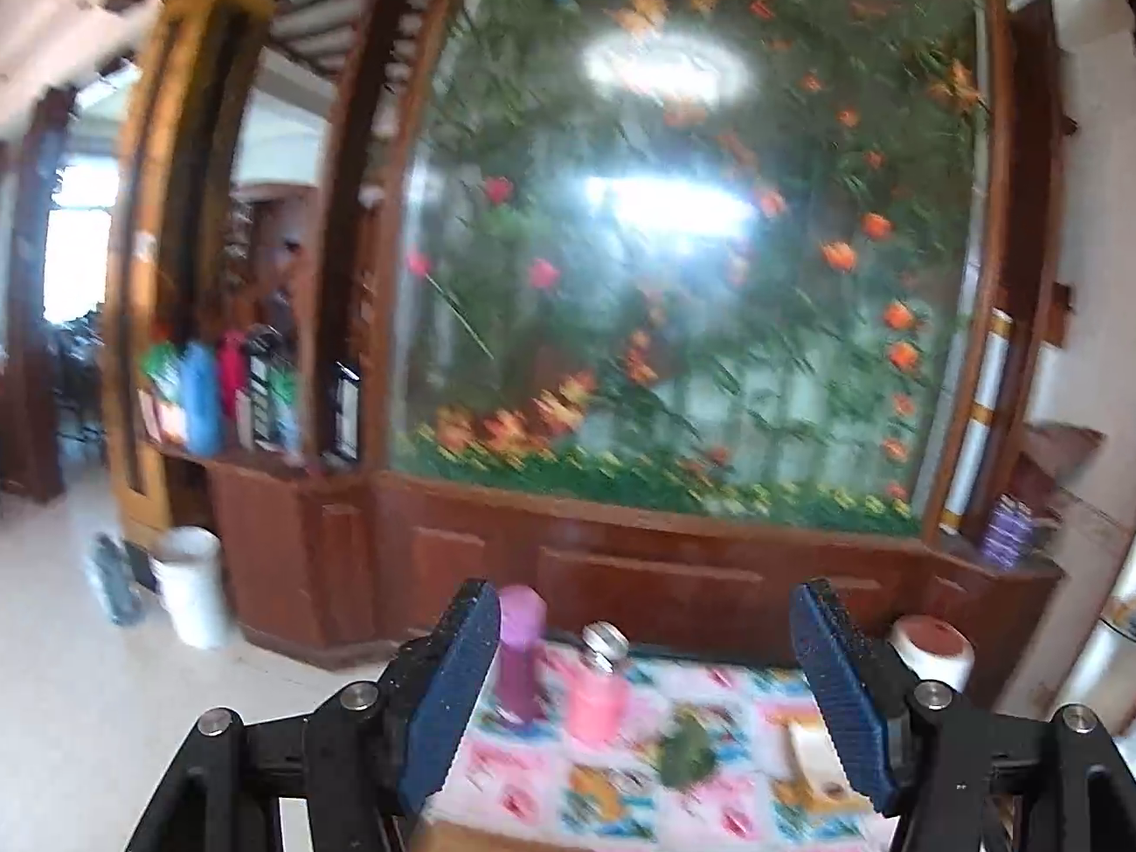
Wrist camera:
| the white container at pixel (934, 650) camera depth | 1.370 m |
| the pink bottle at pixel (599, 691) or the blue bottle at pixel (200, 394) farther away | the blue bottle |
